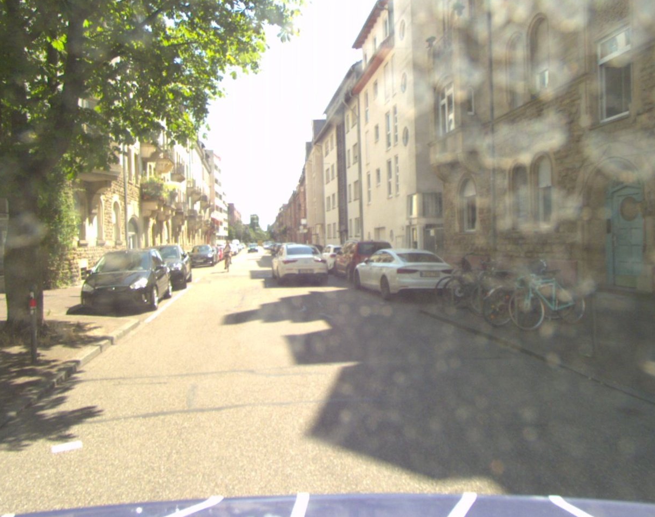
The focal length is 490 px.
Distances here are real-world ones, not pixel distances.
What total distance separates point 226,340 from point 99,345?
6.86 feet

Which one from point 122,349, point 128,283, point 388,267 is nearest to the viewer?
point 122,349

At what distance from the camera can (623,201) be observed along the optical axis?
1184 centimetres

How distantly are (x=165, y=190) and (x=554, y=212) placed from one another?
25.1 meters

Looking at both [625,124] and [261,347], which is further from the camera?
[625,124]

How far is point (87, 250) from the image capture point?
788 inches

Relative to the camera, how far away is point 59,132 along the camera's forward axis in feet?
25.0

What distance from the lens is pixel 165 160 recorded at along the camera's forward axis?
36.7 metres

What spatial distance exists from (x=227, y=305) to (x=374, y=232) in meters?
20.5

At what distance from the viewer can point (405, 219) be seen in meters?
26.3

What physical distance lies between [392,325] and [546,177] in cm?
747

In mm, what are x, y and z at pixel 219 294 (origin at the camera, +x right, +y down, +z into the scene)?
(-3587, 1196, 15993)

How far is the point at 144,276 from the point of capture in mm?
12272

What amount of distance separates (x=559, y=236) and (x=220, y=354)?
33.0 feet

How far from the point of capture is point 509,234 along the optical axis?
1599 centimetres

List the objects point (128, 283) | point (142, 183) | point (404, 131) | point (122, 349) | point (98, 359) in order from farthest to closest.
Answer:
point (142, 183)
point (404, 131)
point (128, 283)
point (122, 349)
point (98, 359)

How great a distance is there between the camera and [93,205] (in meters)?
20.5

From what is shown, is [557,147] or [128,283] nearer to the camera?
[128,283]

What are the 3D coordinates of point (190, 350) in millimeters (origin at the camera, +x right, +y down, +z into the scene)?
(-2249, 1497, 7931)

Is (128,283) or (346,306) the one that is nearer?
(128,283)

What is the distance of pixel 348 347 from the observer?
25.9ft

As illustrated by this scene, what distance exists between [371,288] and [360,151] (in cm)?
2263

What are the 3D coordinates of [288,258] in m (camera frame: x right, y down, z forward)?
(-1.45, -0.01, 17.57)
